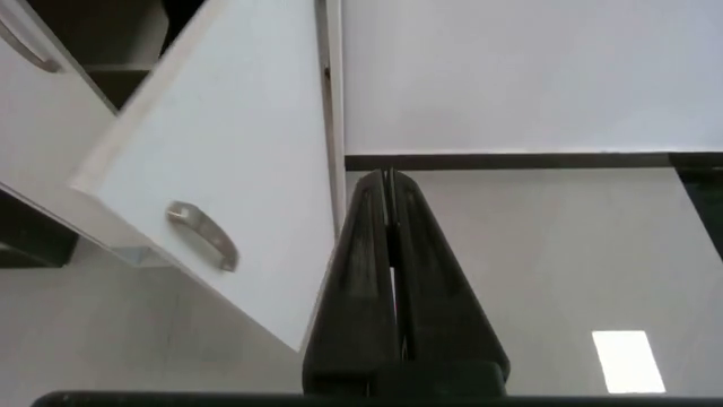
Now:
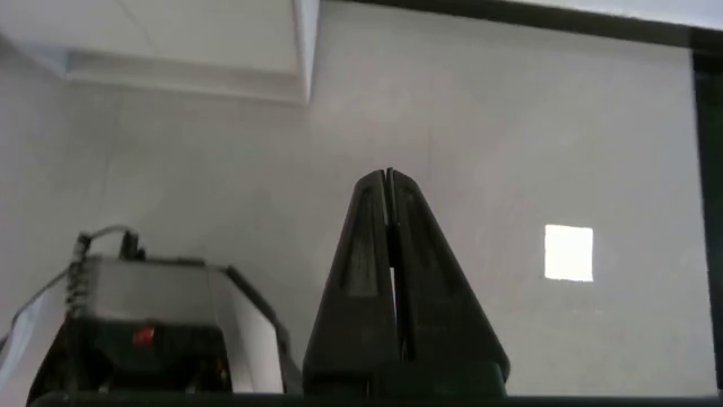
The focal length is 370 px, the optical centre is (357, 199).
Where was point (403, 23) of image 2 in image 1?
[418, 182]
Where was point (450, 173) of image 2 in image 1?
[486, 311]
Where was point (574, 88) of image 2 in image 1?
[582, 216]
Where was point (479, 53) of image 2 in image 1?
[488, 198]
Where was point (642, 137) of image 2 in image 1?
[661, 251]
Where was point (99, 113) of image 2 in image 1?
[164, 294]
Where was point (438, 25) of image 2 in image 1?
[448, 180]
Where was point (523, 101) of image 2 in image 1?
[538, 234]
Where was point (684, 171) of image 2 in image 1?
[716, 279]
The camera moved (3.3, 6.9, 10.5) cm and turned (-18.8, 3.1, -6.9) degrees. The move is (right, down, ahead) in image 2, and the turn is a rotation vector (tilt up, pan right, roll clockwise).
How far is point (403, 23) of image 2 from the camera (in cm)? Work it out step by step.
Same point in image 1: (418, 182)
Lens distortion: small
With the camera's turn undone = (418, 182) rotated by (18.8, -3.1, 6.9) degrees = (410, 62)
Parallax in y = 62 − 23 = 39 px
Pixels from centre = 62 − 199 = -137 px
Depth = (focal length × move down − pixels from centre × move ahead) / parallax = (370 × 6.9 − (-137) × 10.5) / 39 = (2553 − (-1438.5)) / 39 = 3991.5 / 39 = 102.3 cm
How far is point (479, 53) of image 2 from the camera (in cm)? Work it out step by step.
Same point in image 1: (488, 198)
Lens distortion: small
With the camera's turn undone = (488, 198) rotated by (18.8, -3.1, 6.9) degrees = (478, 89)
Parallax in y = 89 − 53 = 36 px
Pixels from centre = 89 − 199 = -110 px
Depth = (focal length × move down − pixels from centre × move ahead) / parallax = (370 × 6.9 − (-110) × 10.5) / 36 = (2553 − (-1155)) / 36 = 3708 / 36 = 103.0 cm
